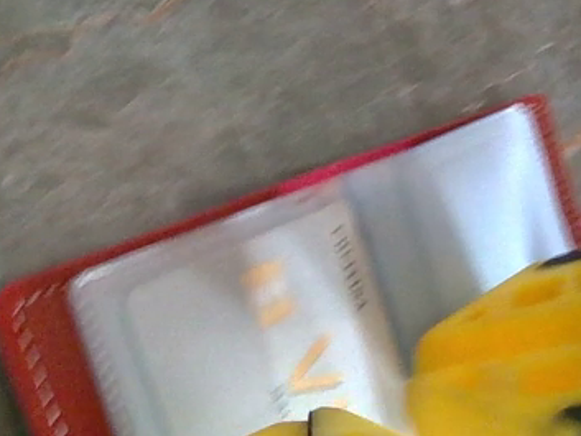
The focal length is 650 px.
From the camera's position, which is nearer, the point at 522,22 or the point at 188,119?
the point at 188,119

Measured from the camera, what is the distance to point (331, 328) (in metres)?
0.130

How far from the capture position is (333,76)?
14.9cm

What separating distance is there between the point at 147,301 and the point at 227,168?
3.3cm

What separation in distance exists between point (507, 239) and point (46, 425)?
120 mm

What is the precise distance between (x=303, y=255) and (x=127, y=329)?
0.038m

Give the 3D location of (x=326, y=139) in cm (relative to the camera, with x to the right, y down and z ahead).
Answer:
(0.8, -1.8, 14.6)

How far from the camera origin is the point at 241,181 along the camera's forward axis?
0.131 metres

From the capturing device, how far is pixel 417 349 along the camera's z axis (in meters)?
0.139

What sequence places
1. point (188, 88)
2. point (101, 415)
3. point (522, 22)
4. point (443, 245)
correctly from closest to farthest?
point (101, 415) → point (188, 88) → point (443, 245) → point (522, 22)

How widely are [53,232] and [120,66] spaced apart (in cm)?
3.3

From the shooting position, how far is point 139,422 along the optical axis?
0.107 m

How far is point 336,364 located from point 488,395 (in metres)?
0.032

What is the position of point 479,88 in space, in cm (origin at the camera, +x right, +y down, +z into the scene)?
(5.4, -3.7, 18.2)

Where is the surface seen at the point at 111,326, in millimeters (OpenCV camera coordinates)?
(-29, 18, 107)

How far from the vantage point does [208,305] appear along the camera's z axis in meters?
0.115

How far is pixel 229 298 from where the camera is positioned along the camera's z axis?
11.8 cm

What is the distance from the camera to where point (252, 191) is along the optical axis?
132 millimetres

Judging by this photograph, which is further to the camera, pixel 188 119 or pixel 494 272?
pixel 494 272

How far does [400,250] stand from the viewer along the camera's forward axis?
14.6 cm

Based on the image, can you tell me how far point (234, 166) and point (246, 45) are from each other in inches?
1.05

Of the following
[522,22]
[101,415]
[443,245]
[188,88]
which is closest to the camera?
[101,415]
